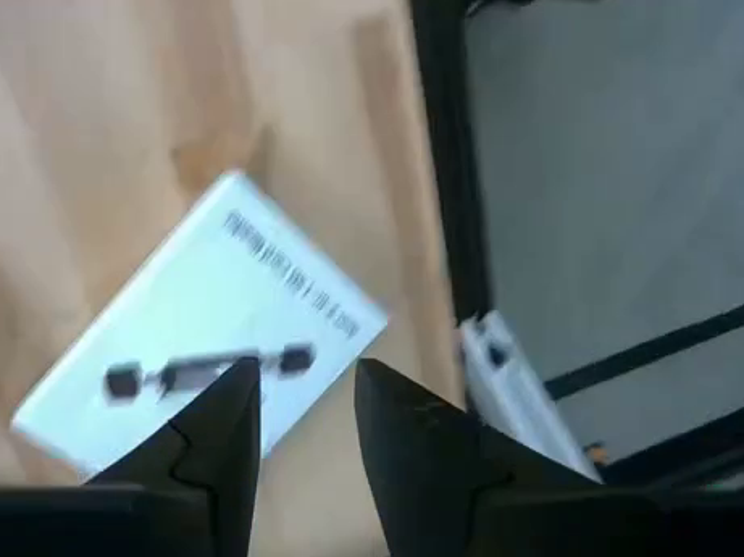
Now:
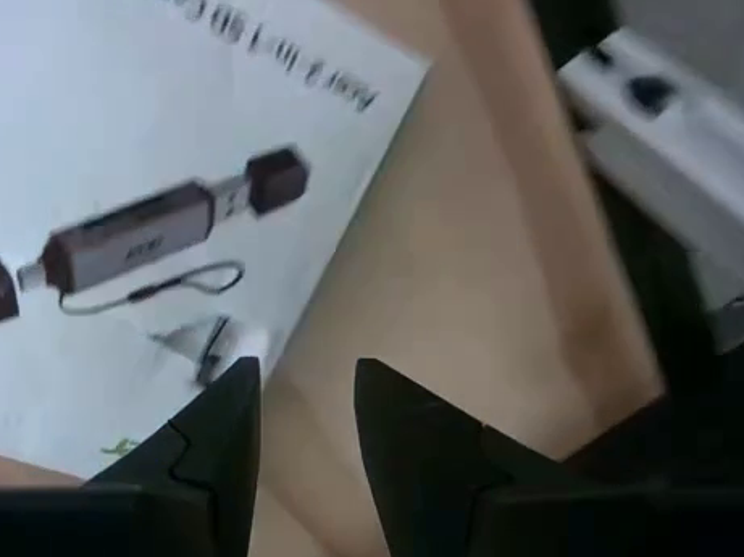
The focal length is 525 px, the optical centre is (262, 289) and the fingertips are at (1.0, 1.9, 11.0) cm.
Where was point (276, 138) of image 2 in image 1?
[302, 337]
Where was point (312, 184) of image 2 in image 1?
[314, 365]
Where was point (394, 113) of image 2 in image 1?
[365, 341]
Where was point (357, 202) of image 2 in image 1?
[333, 380]
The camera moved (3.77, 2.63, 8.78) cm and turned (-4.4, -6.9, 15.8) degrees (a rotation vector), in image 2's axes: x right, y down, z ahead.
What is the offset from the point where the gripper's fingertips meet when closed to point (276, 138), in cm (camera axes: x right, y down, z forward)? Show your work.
Same point in image 1: (302, 337)
Lens distortion: small
Corrected for the turn = (302, 337) rotated by (4.4, 6.9, -15.8) degrees = (372, 276)
Shift in y = 276 - 138 = 138 px
Pixels from centre = 276 - 289 = -13 px
Depth = (focal length * move down - pixels from centre * move ahead) / shift = (525 * 2.63 - (-13) * 8.78) / 138 = (1380.75 - (-114.14)) / 138 = 1494.89 / 138 = 10.8 cm
Right of the camera = (x - centre x) * depth / focal length = (276 - 262) * 10.8 / 525 = 0.3 cm
Down from the camera = (y - centre y) * depth / focal length = (138 - 289) * 10.8 / 525 = -3.1 cm
Offset = (right, down, depth) - fingertips = (0.3, -3.1, 10.8) - (1.0, 1.9, 11.0) = (-0.7, -5.0, -0.2) cm
Would closing now pinch that exact spot? no
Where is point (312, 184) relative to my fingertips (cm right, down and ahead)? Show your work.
Same point in image 1: (314, 365)
Lens distortion: small
Corrected for the turn = (314, 365) rotated by (4.4, 6.9, -15.8) degrees = (391, 300)
Shift in y = 300 - 184 = 116 px
Pixels from centre = 300 - 289 = 11 px
Depth = (focal length * move down - pixels from centre * move ahead) / shift = (525 * 2.63 - 11 * 8.78) / 116 = (1380.75 - 96.58) / 116 = 1284.17 / 116 = 11.1 cm
Right of the camera = (x - centre x) * depth / focal length = (312 - 262) * 11.1 / 525 = 1.1 cm
Down from the camera = (y - centre y) * depth / focal length = (184 - 289) * 11.1 / 525 = -2.2 cm
Offset = (right, down, depth) - fingertips = (1.1, -2.2, 11.1) - (1.0, 1.9, 11.0) = (0.1, -4.1, 0.1) cm
Would closing now pinch that exact spot? no
